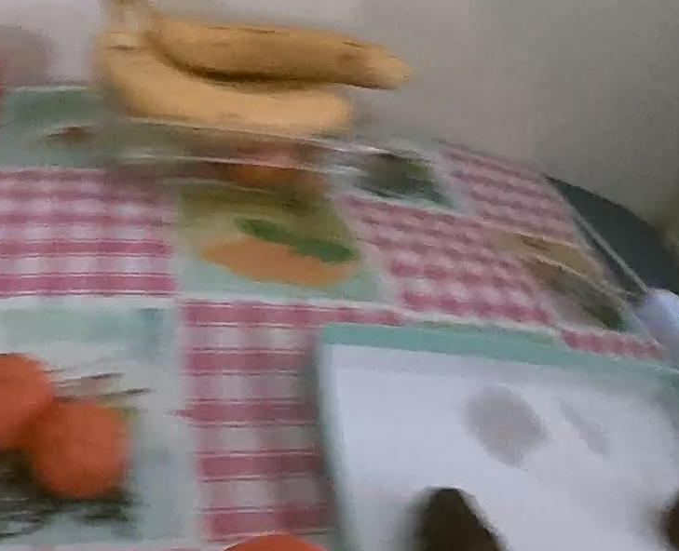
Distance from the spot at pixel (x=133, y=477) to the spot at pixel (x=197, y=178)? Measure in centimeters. 21.0 cm
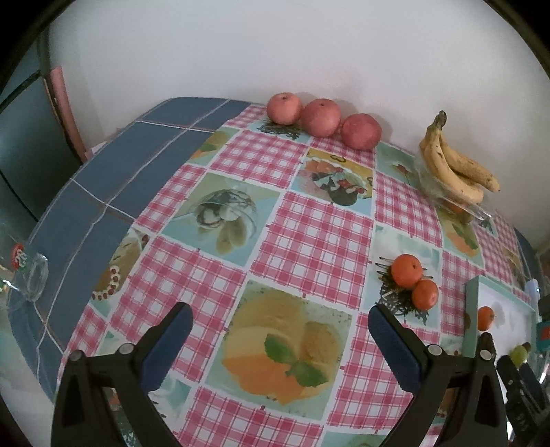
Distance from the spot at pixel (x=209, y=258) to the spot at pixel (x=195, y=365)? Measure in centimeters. 11.1 cm
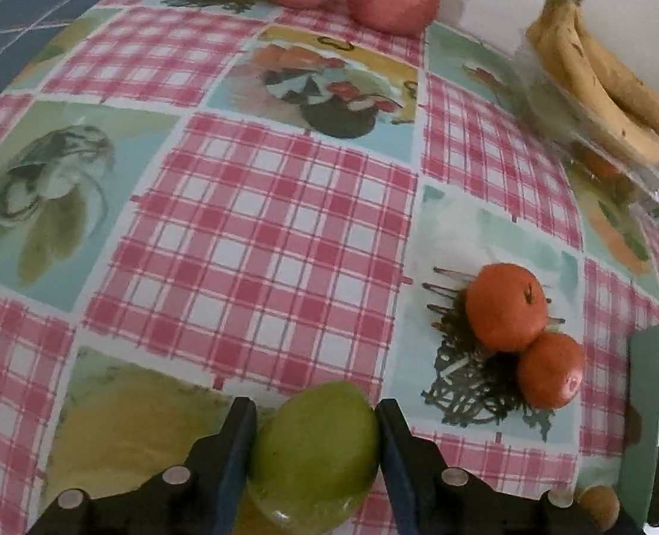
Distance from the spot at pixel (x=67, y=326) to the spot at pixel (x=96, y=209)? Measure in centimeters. 5.5 cm
